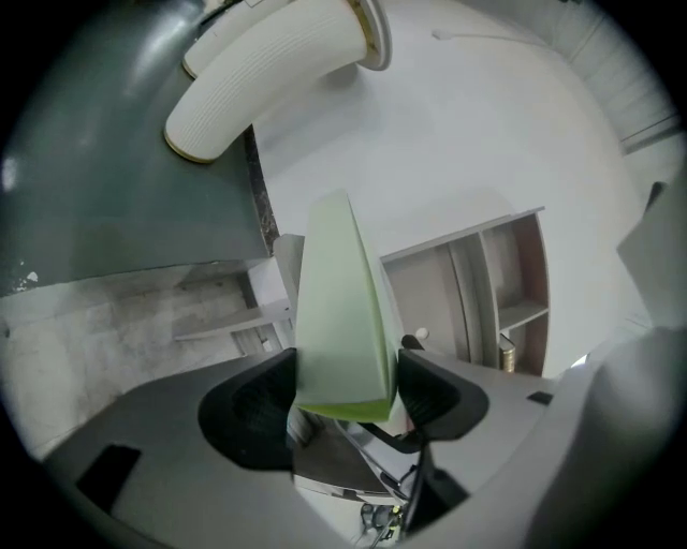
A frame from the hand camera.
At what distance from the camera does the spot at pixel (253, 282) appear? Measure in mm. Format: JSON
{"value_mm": 738}

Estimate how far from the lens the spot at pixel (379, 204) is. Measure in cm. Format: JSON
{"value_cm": 54.6}

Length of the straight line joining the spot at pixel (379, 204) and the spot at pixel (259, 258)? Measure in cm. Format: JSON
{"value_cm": 53.6}

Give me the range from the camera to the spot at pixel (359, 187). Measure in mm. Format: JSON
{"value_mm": 557}

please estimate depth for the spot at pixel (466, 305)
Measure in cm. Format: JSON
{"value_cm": 48.3}

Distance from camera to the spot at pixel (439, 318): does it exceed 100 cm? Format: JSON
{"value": false}

